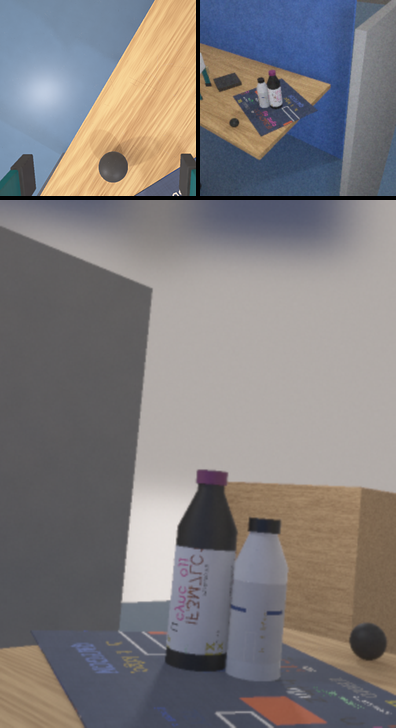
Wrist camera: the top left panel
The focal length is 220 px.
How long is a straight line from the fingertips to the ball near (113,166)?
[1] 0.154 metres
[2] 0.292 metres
1
